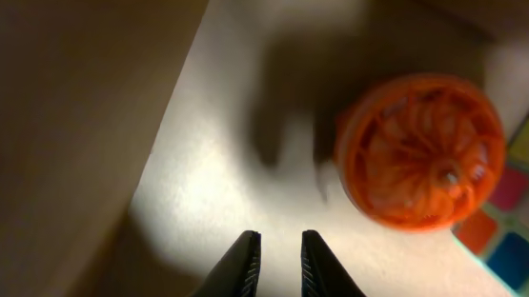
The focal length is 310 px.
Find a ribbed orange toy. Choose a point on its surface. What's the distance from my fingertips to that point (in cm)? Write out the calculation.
Where the fingertips would meet: pixel (278, 254), depth: about 9.5 cm
Ribbed orange toy: pixel (420, 142), depth: about 9.4 cm
Ahead = object depth - fingertip depth = 9.4 - 9.5 = -0.1 cm
Right of the fingertips: about 4.3 cm
Down from the fingertips: about -3.5 cm
Total distance = sqrt(ahead^2 + right^2 + down^2) = sqrt((-0.1)^2 + 4.3^2 + (-3.5)^2) = 5.5 cm
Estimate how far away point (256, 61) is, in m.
0.11
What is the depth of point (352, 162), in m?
0.10
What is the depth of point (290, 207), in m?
0.12
